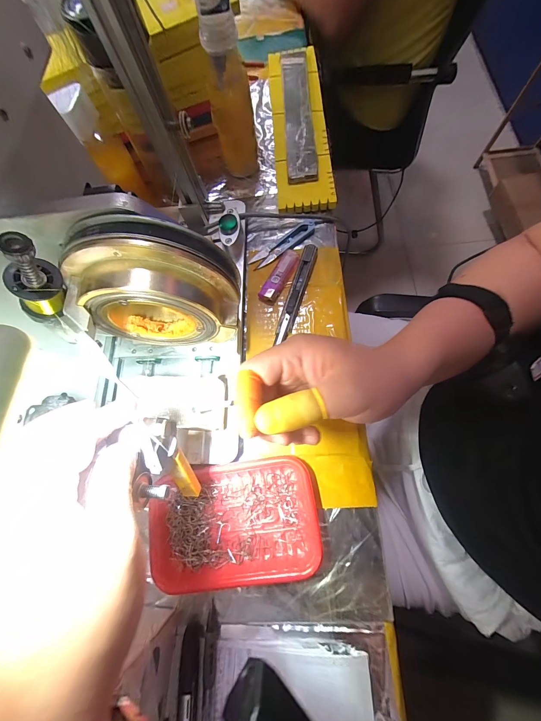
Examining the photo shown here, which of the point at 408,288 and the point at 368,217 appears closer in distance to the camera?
the point at 408,288

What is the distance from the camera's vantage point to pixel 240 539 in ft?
0.922

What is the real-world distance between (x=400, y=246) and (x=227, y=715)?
1.448 m

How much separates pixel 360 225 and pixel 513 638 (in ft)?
5.116

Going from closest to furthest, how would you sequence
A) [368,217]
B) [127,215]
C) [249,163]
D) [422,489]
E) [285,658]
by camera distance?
[127,215], [285,658], [422,489], [249,163], [368,217]

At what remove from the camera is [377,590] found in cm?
26.1

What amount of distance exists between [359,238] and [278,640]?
123.6 centimetres

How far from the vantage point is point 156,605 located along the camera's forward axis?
0.276 m

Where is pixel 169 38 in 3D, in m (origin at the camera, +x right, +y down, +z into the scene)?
(-0.117, -0.373, 0.314)

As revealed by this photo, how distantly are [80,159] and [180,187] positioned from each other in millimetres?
117

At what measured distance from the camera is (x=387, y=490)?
1.377 feet

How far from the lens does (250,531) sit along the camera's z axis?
28.3 cm

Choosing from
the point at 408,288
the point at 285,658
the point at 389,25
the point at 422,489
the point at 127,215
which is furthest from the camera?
the point at 408,288

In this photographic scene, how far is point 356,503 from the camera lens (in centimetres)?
28.2

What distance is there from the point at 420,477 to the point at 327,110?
3.221ft

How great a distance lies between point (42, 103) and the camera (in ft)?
0.866

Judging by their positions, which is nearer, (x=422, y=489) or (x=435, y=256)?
(x=422, y=489)

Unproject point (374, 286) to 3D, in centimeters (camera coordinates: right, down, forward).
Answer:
(45.2, -32.4, 121.5)

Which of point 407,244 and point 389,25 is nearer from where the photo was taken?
point 389,25

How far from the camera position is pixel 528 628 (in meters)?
0.363

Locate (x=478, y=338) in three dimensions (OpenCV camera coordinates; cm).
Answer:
(17.6, -1.9, 24.0)

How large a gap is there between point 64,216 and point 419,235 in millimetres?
1475

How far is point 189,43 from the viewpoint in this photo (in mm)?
324
